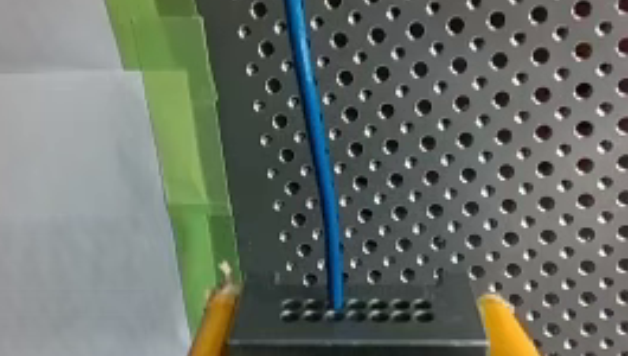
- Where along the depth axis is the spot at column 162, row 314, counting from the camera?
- 47cm
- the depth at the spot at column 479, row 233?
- 40cm
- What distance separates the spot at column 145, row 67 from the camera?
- 40cm
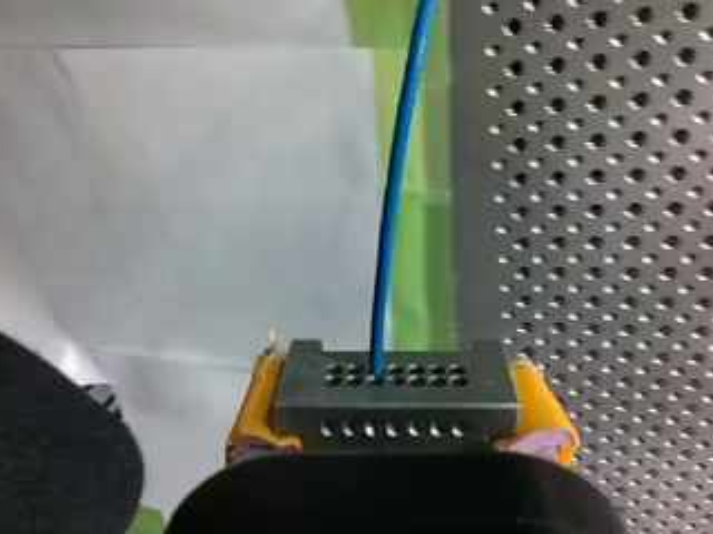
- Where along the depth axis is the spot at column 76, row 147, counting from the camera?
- 45cm
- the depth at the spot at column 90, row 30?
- 40cm
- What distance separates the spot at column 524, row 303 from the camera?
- 41cm
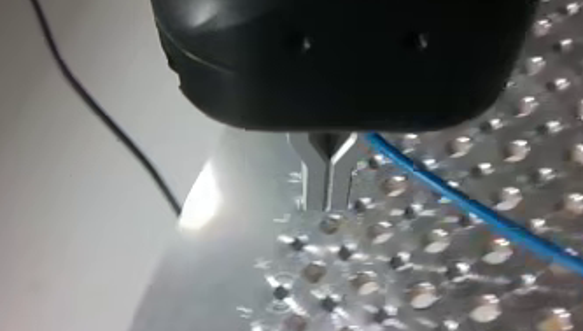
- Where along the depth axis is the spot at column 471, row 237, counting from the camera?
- 19cm
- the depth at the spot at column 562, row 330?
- 16cm
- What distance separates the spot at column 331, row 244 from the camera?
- 20cm
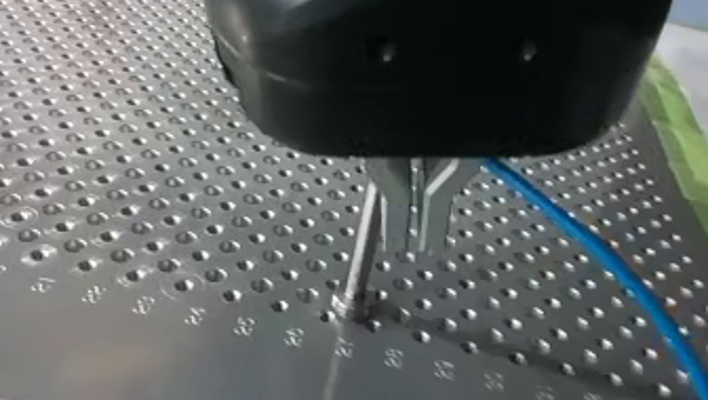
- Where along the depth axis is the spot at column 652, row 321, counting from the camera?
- 30cm
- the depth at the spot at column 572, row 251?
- 33cm
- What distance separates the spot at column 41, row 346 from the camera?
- 23cm
